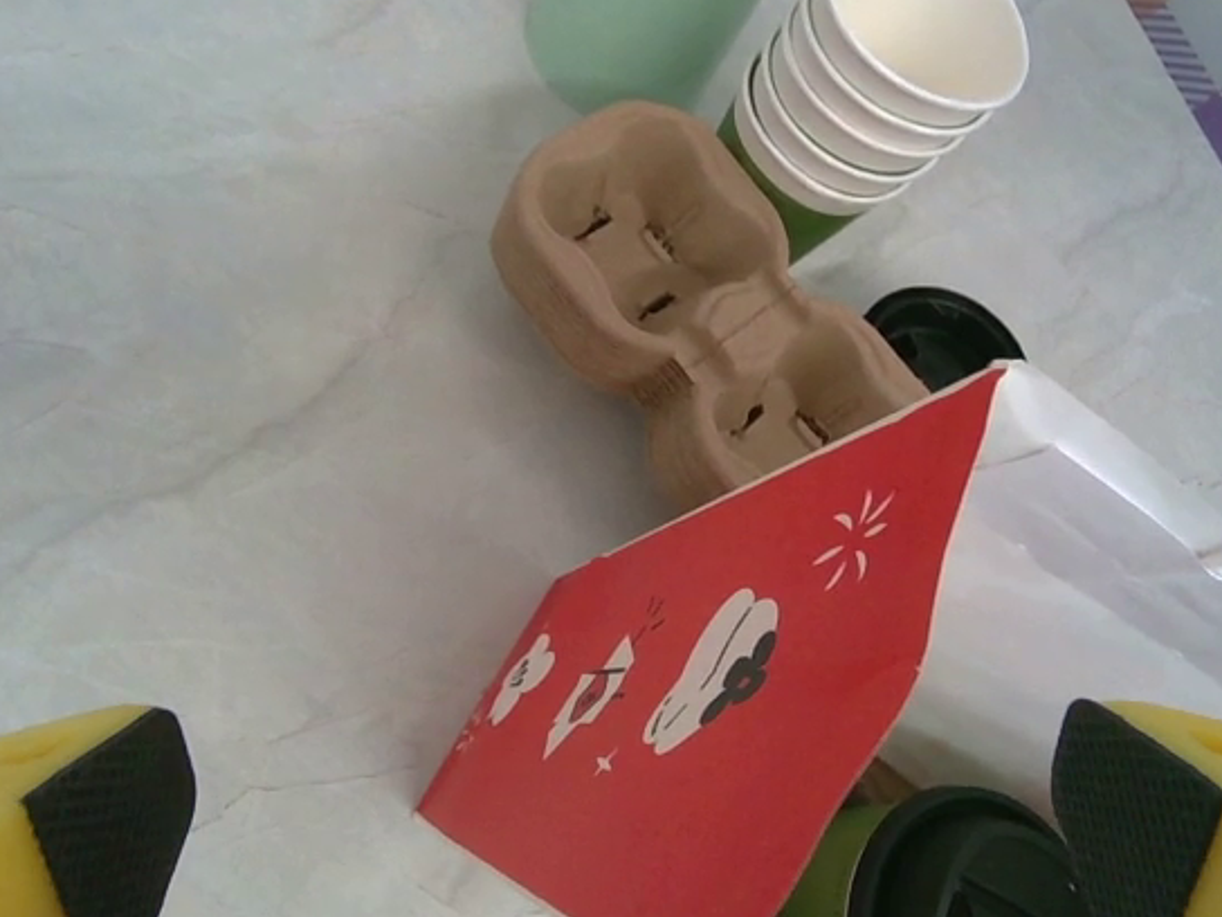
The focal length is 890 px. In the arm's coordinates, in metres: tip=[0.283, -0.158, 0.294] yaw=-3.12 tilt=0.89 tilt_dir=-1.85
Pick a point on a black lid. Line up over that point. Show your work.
Black lid: pixel (937, 333)
Going straight down, the gripper lands at: (371, 766)
Error right in the picture ≈ 0.256 m
Error up in the picture ≈ 0.202 m
Picture right, in the arm's axes = (cos(yaw), sin(yaw)) = (cos(-3.12), sin(-3.12)) = (-1.000, -0.022)
Picture up, in the arm's axes = (-sin(yaw), cos(yaw)) = (0.022, -1.000)
Move = error right × picture right + error up × picture up = 0.256 × (-1.000, -0.022) + 0.202 × (0.022, -1.000) = (-0.252, -0.208) m
New position = tip + move = (0.283, -0.158) + (-0.252, -0.208) = (0.031, -0.366) m
Distance to move = √((-0.252)² + (-0.208)²) = 0.327 m
Lined up to begin with (within 0.02 m)? 0.327 ≥ 0.02, so no
